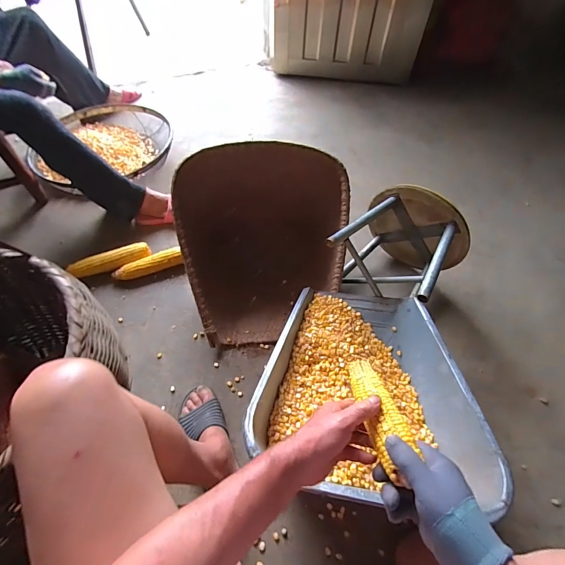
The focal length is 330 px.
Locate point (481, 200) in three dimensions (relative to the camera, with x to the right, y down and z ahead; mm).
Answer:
(761, -314, 1253)

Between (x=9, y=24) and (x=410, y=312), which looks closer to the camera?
(x=410, y=312)

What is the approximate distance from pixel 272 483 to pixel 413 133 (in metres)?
1.499

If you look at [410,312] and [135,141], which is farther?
[135,141]

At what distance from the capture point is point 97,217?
1149 millimetres

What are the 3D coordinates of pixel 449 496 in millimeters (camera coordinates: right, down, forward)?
(165, 211, 324)

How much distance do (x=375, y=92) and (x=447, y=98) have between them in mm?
331

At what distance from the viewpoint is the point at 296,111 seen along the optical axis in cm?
155.5

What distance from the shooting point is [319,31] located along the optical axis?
5.164 ft

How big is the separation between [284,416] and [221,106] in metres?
1.466

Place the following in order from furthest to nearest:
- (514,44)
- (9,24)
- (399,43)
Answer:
(514,44), (399,43), (9,24)

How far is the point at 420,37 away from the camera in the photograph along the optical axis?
1512 mm

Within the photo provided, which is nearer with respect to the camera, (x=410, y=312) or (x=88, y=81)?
(x=410, y=312)

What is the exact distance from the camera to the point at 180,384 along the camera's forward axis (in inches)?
33.52

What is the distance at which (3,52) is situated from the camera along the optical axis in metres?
1.061

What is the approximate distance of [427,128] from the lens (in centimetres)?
143.4

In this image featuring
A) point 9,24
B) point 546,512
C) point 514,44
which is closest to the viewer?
point 546,512

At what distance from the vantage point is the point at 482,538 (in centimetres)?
30.1

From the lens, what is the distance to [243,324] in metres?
0.935

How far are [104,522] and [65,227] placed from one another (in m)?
1.061

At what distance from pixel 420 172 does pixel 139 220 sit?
3.644 feet

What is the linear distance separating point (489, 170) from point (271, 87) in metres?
1.102

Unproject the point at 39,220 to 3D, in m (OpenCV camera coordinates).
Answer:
(-0.859, -0.218, 1.161)
